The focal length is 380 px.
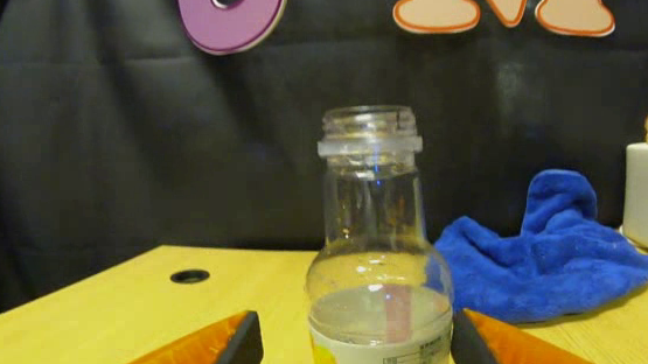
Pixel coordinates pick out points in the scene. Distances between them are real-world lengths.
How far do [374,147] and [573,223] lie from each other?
15.78 inches

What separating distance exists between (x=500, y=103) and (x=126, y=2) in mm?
609

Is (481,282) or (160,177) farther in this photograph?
(160,177)

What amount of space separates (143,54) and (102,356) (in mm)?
485

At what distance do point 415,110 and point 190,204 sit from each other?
0.362m

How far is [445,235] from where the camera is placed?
1.382 feet

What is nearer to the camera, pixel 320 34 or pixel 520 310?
pixel 520 310

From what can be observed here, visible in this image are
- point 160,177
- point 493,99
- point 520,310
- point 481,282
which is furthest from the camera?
point 160,177

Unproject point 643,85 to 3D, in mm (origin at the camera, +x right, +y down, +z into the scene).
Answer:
(471, -157, 386)

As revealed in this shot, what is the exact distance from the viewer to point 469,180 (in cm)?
46.6

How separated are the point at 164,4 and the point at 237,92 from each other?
0.733 feet

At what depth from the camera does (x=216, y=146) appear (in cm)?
52.5

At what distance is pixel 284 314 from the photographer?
0.335 meters

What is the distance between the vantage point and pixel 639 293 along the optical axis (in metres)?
0.243

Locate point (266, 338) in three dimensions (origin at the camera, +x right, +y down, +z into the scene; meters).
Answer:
(-0.051, 0.150, 0.289)

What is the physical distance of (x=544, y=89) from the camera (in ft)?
1.383

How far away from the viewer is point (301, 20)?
465 millimetres

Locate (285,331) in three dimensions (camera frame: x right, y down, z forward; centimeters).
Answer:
(-3.6, 14.7, 30.0)

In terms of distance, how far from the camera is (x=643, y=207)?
1.175 feet

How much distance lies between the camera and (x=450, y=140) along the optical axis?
460 millimetres

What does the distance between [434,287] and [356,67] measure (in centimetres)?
40.2

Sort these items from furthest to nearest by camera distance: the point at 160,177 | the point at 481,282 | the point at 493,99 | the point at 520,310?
1. the point at 160,177
2. the point at 493,99
3. the point at 481,282
4. the point at 520,310
